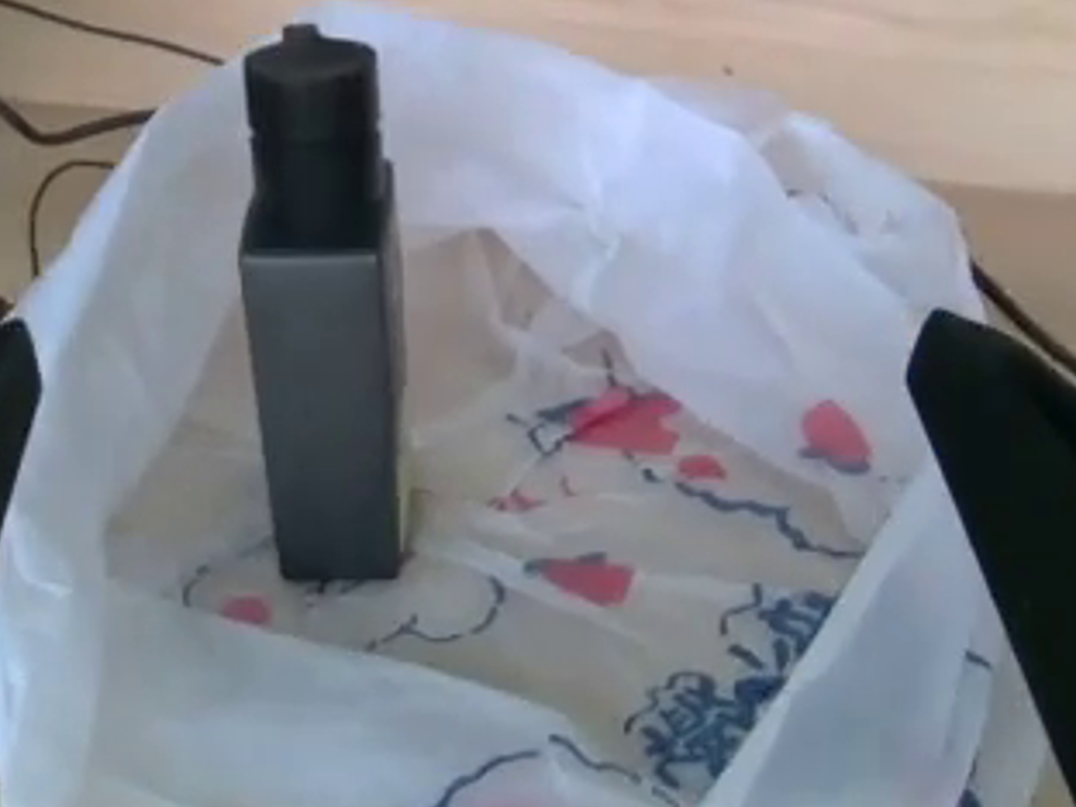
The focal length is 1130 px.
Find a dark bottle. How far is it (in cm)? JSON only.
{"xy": [322, 312], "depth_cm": 26.9}
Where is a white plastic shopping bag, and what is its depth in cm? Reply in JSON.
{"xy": [646, 743], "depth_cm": 26.3}
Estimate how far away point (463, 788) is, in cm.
24.9
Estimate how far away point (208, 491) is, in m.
0.343
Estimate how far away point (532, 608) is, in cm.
30.4
